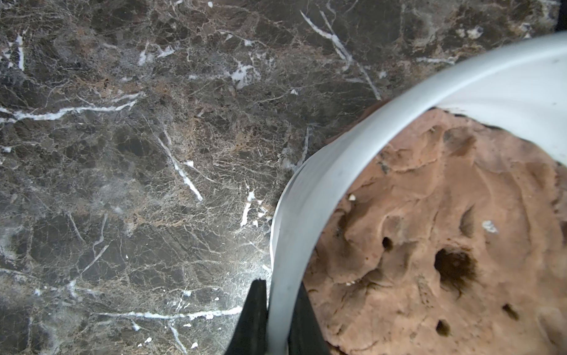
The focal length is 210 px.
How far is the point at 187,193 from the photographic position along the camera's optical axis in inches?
9.37

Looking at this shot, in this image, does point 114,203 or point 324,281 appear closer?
point 324,281

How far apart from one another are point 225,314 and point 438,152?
10.08 inches

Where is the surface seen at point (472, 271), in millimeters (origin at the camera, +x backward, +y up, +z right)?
(-103, -42, 89)

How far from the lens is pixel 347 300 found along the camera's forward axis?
0.10 m

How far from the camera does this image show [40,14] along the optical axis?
0.753 ft

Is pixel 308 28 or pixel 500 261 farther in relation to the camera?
pixel 308 28

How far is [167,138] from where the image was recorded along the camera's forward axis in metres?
0.24

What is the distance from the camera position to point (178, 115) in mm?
235

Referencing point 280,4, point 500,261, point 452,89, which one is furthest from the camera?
point 280,4

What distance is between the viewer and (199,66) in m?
0.23

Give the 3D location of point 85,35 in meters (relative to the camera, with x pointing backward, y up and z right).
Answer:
(-0.231, 0.155, -0.232)

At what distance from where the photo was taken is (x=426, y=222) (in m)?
0.10

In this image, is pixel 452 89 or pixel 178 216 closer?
pixel 452 89

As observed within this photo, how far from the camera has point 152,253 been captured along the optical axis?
0.24m

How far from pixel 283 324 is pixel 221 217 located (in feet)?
0.61

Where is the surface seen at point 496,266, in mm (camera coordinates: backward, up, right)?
(-101, -39, 99)

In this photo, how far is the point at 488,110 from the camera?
96 mm

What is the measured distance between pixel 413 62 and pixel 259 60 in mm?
173

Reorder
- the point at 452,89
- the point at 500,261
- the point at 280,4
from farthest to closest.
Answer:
the point at 280,4
the point at 500,261
the point at 452,89

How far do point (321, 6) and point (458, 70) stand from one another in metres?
0.22

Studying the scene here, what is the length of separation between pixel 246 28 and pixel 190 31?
6.5 centimetres

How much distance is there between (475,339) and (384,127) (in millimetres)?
108
